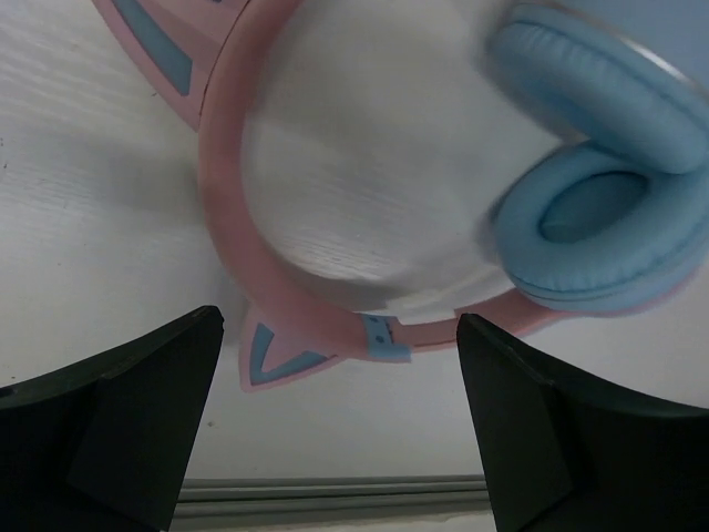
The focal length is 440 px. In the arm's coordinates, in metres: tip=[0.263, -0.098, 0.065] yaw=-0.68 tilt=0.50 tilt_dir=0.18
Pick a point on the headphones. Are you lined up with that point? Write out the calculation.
Headphones: pixel (602, 229)
Going straight down, the gripper lands at: (300, 249)
Gap right in the image ≈ 0.112 m
Gap up in the image ≈ 0.017 m
Image right, in the arm's axes = (cos(yaw), sin(yaw)) = (cos(-0.68), sin(-0.68)) = (0.778, -0.629)
Image up, in the arm's axes = (-sin(yaw), cos(yaw)) = (0.629, 0.778)
Move = gap right × image right + gap up × image up = 0.112 × (0.778, -0.629) + 0.017 × (0.629, 0.778) = (0.098, -0.057) m
New position = tip + move = (0.263, -0.098) + (0.098, -0.057) = (0.361, -0.155) m
Length of the move = √(0.098² + (-0.057)²) = 0.113 m
Lined up (within 0.02 m)? 0.113 ≥ 0.02, so no
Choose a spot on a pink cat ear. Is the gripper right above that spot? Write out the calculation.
Pink cat ear: pixel (274, 359)
Going straight down, the gripper lands at: (300, 249)
Gap right in the image ≈ -0.019 m
Gap up in the image ≈ -0.041 m
Image right, in the arm's axes = (cos(yaw), sin(yaw)) = (cos(-0.68), sin(-0.68)) = (0.778, -0.629)
Image up, in the arm's axes = (-sin(yaw), cos(yaw)) = (0.629, 0.778)
Move = gap right × image right + gap up × image up = -0.019 × (0.778, -0.629) + (-0.041) × (0.629, 0.778) = (-0.041, -0.020) m
New position = tip + move = (0.263, -0.098) + (-0.041, -0.020) = (0.222, -0.118) m
Length of the move = √((-0.041)² + (-0.020)²) = 0.046 m
Lined up (within 0.02 m)? 0.046 ≥ 0.02, so no
